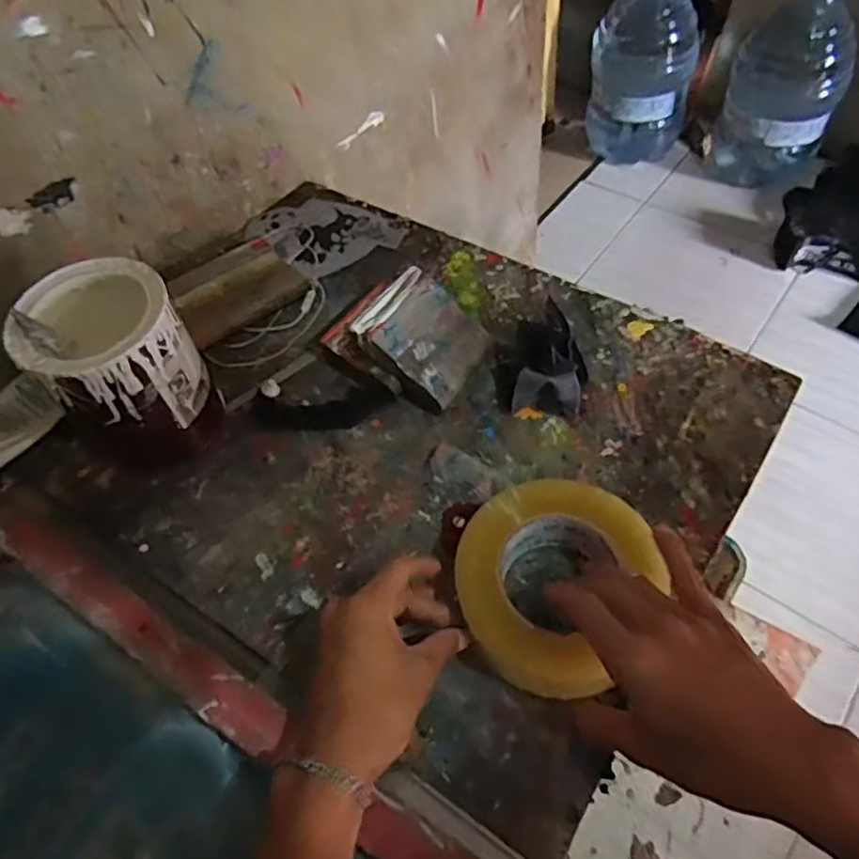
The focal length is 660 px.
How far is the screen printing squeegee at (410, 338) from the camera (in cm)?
56.4
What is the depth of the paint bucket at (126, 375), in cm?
52.0
